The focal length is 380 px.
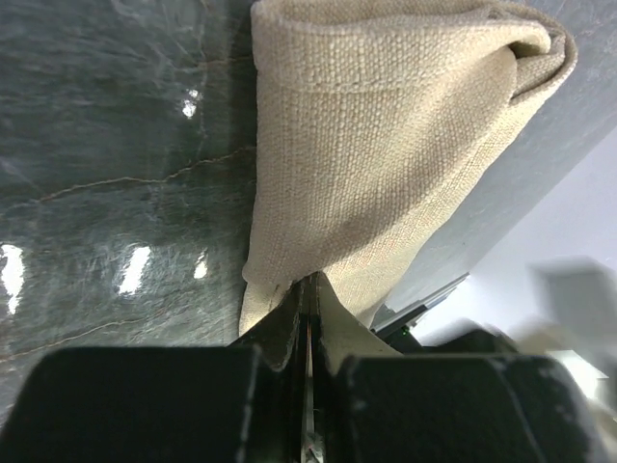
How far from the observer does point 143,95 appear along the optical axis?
0.208 feet

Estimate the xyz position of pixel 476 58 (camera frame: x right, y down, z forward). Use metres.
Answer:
(0.037, -0.040, 0.085)

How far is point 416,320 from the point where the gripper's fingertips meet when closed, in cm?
50.2

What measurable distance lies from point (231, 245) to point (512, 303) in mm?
739

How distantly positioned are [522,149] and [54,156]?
29.0 centimetres

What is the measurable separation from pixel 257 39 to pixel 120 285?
0.223 feet

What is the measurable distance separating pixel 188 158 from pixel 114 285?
4.0 cm

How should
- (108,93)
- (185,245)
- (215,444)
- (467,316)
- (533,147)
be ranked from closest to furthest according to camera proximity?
(215,444), (108,93), (185,245), (533,147), (467,316)

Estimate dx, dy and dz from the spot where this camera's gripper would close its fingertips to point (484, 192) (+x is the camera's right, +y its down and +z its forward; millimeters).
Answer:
(135, -51, 146)

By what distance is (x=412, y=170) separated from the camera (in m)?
0.105

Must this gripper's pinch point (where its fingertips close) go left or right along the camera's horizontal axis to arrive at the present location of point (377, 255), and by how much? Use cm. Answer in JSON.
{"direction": "right", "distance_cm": 2.5}

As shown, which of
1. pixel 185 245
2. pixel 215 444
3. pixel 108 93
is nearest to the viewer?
pixel 215 444

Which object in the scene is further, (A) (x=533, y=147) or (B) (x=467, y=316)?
(B) (x=467, y=316)

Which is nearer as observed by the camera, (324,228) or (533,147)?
(324,228)

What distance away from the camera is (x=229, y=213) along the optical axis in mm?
103

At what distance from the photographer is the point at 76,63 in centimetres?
5.4

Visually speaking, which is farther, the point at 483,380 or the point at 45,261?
the point at 45,261

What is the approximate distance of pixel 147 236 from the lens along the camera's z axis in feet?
0.292

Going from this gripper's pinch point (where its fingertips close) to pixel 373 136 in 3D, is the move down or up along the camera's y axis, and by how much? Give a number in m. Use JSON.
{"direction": "up", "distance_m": 0.041}

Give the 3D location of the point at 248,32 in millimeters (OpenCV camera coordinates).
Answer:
(-12, -36, 68)

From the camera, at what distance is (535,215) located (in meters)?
0.663

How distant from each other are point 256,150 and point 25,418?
0.236 feet

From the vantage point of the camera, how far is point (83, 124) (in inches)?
2.38

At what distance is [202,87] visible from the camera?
70mm

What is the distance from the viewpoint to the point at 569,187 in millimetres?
626

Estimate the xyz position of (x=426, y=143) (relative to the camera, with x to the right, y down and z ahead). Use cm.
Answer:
(3.0, -2.4, 9.9)

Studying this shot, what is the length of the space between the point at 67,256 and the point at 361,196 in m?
0.072
